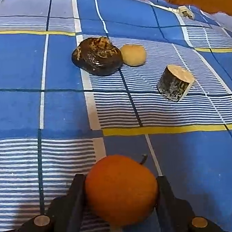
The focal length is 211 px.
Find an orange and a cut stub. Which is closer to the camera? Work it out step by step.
Orange: at (121, 189), depth ≈ 9.5 cm
Cut stub: at (175, 83), depth ≈ 18.9 cm
Comparison: 9.5 < 18.9
Closer to the camera: orange
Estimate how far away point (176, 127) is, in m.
0.177
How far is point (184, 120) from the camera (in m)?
0.185
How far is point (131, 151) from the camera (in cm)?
14.9
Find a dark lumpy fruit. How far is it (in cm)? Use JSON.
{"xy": [97, 55], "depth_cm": 18.8}
